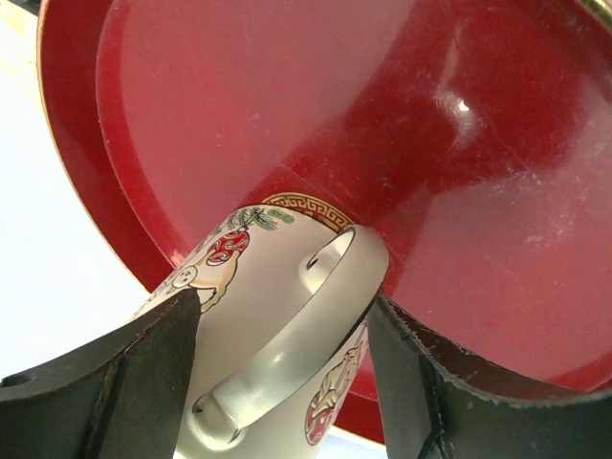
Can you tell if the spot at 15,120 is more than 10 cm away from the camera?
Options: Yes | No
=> Yes
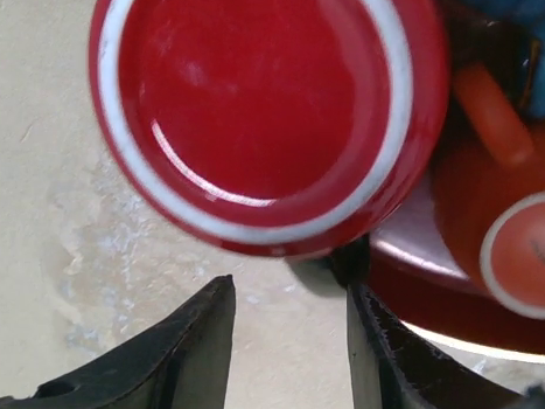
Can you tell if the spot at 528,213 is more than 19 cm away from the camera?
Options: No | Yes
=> No
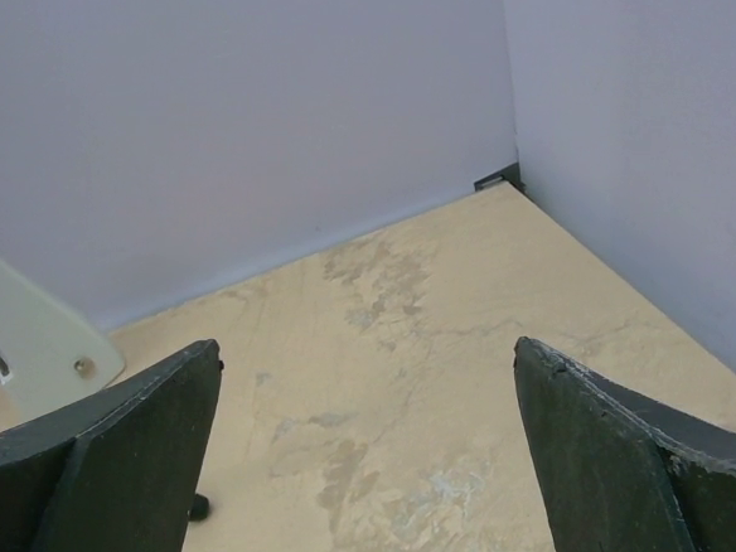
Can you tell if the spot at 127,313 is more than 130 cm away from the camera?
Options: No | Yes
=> No
